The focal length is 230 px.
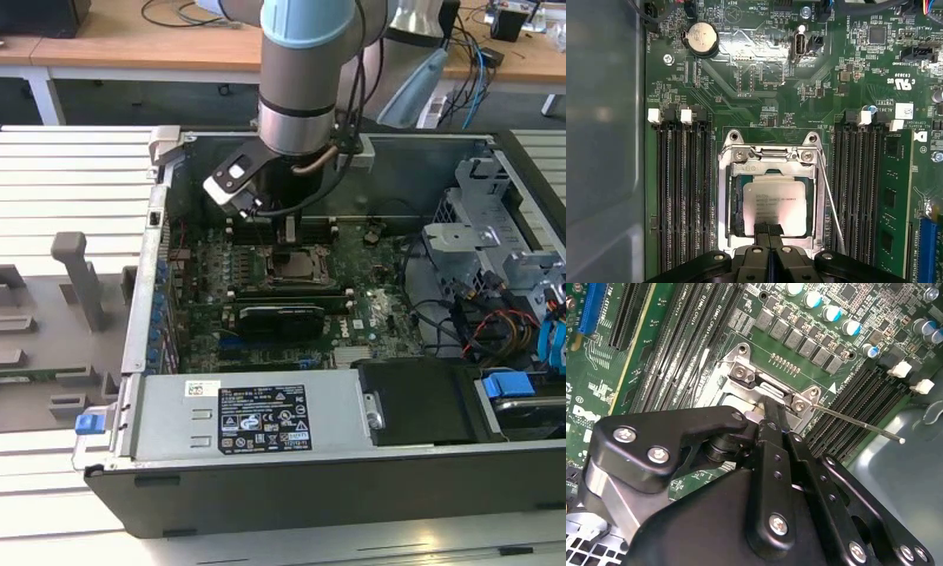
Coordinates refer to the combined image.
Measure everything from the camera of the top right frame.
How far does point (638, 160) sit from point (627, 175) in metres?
0.016

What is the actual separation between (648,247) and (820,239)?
12.6 centimetres

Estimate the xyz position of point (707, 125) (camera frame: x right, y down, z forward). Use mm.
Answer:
(-31, -12, 153)

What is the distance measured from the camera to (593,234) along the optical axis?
0.383 feet

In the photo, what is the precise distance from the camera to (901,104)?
0.555 ft

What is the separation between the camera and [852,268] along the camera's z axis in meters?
0.099

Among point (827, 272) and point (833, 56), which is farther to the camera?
point (833, 56)

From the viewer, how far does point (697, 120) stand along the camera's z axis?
148mm

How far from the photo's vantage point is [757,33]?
16.4cm

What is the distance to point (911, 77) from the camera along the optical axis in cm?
16.8

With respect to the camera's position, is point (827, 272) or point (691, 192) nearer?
point (827, 272)

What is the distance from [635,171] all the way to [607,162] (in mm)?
33

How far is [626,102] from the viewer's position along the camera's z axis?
146mm

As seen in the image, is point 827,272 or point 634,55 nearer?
point 827,272

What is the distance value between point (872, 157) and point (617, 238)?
0.579ft

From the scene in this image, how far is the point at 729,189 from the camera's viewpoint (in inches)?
6.55

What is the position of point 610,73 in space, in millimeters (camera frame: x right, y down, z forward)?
(-80, -39, 128)
